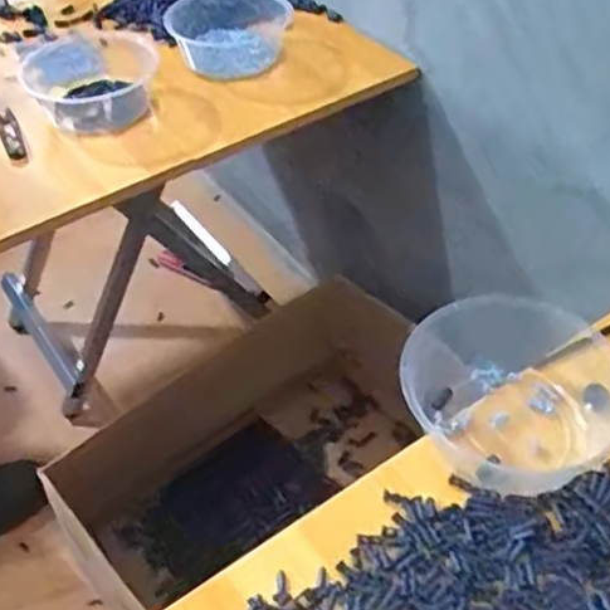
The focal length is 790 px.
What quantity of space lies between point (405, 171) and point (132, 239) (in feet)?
1.65

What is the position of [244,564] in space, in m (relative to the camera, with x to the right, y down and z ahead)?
(-0.037, 0.160, 0.490)

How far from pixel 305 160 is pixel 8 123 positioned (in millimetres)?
566

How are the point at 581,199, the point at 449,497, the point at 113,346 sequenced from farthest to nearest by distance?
the point at 113,346 > the point at 581,199 > the point at 449,497

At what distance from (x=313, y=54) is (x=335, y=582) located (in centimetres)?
61.9

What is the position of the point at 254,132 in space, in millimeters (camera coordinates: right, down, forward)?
(-53, -182, 820)

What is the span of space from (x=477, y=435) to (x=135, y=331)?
868 millimetres

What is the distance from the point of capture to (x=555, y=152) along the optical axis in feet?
2.44

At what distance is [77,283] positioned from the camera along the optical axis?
1343 mm

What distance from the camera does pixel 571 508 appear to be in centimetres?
50.3

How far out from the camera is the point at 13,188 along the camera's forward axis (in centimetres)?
95.1

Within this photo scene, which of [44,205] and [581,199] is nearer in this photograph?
[581,199]

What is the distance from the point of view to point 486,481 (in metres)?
0.52

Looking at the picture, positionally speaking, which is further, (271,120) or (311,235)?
(311,235)

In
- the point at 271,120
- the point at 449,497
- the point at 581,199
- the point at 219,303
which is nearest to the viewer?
the point at 449,497

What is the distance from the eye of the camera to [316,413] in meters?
1.12

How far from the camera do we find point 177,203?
1.34 metres

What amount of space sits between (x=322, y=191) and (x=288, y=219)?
88 mm

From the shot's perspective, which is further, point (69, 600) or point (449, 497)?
point (69, 600)

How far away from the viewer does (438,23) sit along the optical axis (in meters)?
0.83

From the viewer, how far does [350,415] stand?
1.13m

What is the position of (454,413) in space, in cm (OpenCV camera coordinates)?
(10.7, 7.7, 56.8)

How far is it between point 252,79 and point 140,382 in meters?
0.57
